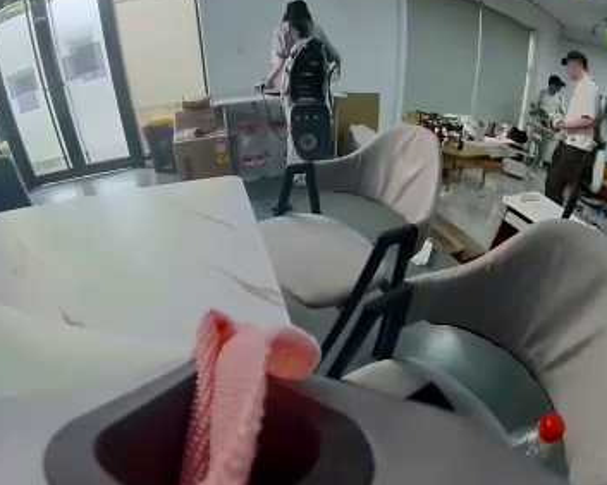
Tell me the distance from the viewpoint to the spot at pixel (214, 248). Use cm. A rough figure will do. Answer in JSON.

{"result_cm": 29}

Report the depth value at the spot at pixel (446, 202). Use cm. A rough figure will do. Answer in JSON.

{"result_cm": 277}

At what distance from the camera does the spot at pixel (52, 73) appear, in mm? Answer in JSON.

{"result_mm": 1617}

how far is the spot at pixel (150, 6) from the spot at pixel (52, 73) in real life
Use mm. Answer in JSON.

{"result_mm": 1343}

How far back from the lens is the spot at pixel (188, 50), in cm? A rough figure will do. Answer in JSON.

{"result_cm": 221}

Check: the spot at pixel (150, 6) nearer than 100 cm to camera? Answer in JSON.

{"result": false}

